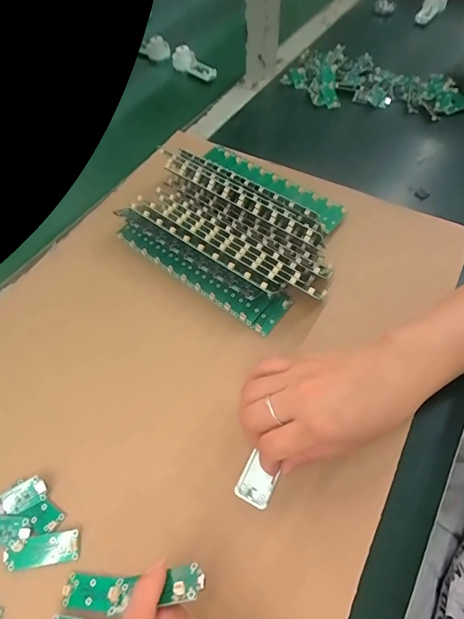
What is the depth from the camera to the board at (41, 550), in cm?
26.3
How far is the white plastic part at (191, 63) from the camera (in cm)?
64.0
